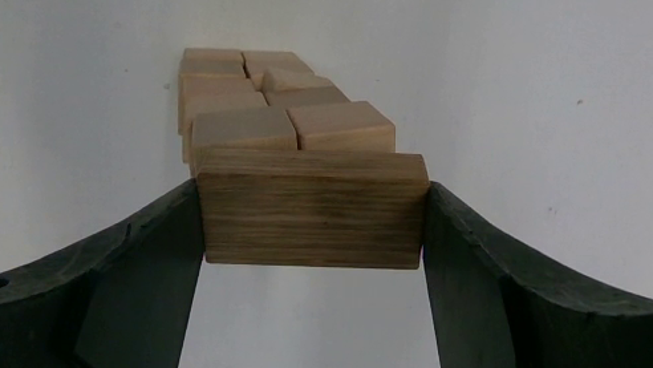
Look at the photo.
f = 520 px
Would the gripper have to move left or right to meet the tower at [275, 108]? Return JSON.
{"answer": "left"}
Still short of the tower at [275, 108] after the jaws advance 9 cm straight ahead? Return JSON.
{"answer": false}
